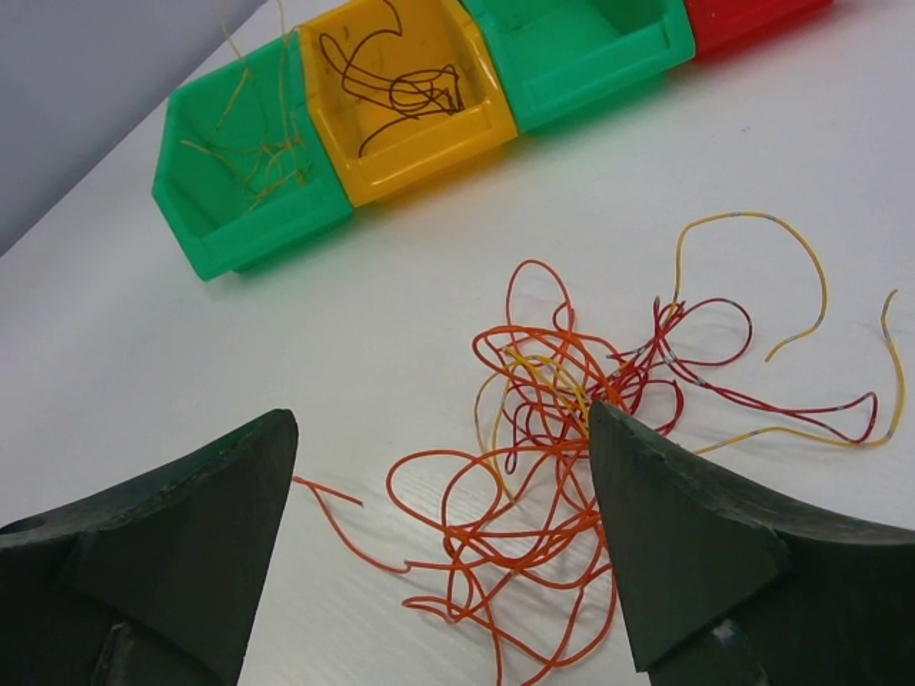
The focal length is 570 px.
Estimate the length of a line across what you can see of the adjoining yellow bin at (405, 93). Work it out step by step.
Real span ≈ 11.8 cm
Opposite edges: (315, 122), (485, 46)
Span in pixels = √((485 − 315)² + (122 − 46)²) = 186 px
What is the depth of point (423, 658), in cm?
23.5
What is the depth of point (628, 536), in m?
0.12
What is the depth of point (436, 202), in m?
0.40
